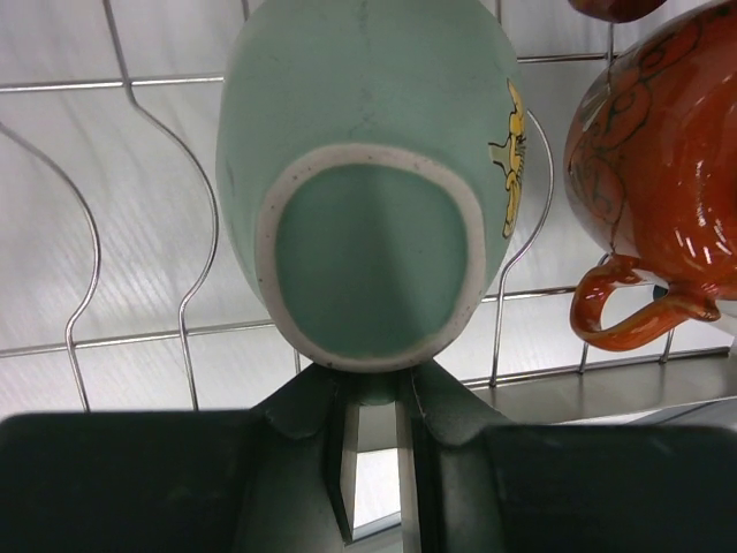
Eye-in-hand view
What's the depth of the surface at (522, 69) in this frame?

That's 18.9 centimetres.

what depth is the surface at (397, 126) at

The surface at (397, 126) sits about 7.3 centimetres away.

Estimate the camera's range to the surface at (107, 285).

It's about 19.6 centimetres away.

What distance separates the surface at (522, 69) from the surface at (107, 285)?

roughly 20.1 centimetres

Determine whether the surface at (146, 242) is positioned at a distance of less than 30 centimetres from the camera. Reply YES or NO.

YES

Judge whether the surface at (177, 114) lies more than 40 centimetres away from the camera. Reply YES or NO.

NO

